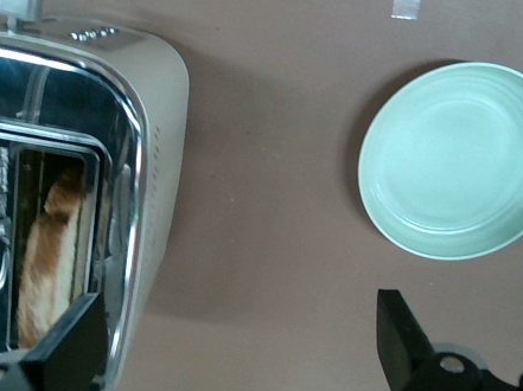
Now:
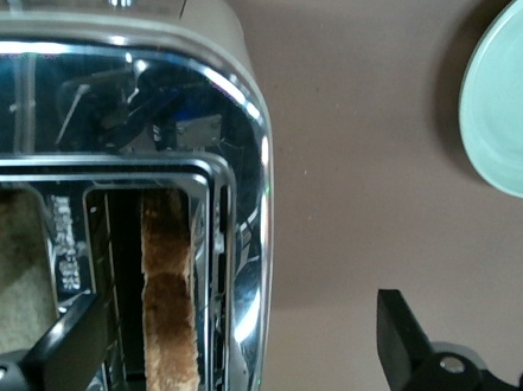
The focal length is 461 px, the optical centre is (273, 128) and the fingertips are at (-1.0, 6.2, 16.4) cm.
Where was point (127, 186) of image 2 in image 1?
[48, 150]
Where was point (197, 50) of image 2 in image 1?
[103, 71]
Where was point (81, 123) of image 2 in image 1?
[25, 103]
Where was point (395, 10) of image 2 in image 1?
[315, 79]
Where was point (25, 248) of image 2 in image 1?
out of view
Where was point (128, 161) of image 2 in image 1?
[50, 133]
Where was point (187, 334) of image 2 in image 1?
[57, 245]
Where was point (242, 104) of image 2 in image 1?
[125, 109]
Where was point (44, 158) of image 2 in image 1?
out of view
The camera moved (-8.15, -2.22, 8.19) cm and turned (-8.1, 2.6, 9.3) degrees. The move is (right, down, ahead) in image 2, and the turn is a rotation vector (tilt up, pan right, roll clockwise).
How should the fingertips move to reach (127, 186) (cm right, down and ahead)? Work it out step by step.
In image 1: (48, 150)
Lens distortion: small
Without the rotation = (48, 150) rotated by (8.1, -2.6, -9.3) degrees = (24, 123)
Parallax in x = 24 − 127 = -103 px
Pixels from centre = 24 − 273 = -249 px
Depth = (focal length × move right − pixels from centre × move ahead) ÷ parallax = (461 × (-8.15) − (-249) × 8.19) ÷ (-103) = (-3757.15 − (-2039.31)) ÷ (-103) = -1717.84 ÷ (-103) = 16.7 cm
Right of the camera = (x − centre x) × depth ÷ focal length = (127 − 273) × 16.7 ÷ 461 = -5.3 cm
Down from the camera = (y − centre y) × depth ÷ focal length = (186 − 128) × 16.7 ÷ 461 = 2.1 cm
Offset = (right, down, depth) − fingertips = (-5.3, 2.1, 16.7) − (-1.0, 6.2, 16.4) = (-4.3, -4.1, 0.3) cm
Is that point where the fingertips would close? no
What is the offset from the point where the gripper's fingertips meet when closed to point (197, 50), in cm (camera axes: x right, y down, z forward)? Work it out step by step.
In image 1: (103, 71)
Lens distortion: small
Without the rotation = (103, 71) rotated by (8.1, -2.6, -9.3) degrees = (62, 33)
Parallax in x = 62 − 197 = -135 px
Pixels from centre = 62 − 273 = -211 px
Depth = (focal length × move right − pixels from centre × move ahead) ÷ parallax = (461 × (-8.15) − (-211) × 8.19) ÷ (-135) = (-3757.15 − (-1728.09)) ÷ (-135) = -2029.06 ÷ (-135) = 15.0 cm
Right of the camera = (x − centre x) × depth ÷ focal length = (197 − 273) × 15.0 ÷ 461 = -2.5 cm
Down from the camera = (y − centre y) × depth ÷ focal length = (50 − 128) × 15.0 ÷ 461 = -2.5 cm
Offset = (right, down, depth) − fingertips = (-2.5, -2.5, 15.0) − (-1.0, 6.2, 16.4) = (-1.5, -8.7, -1.4) cm
Is that point where the fingertips would close? no
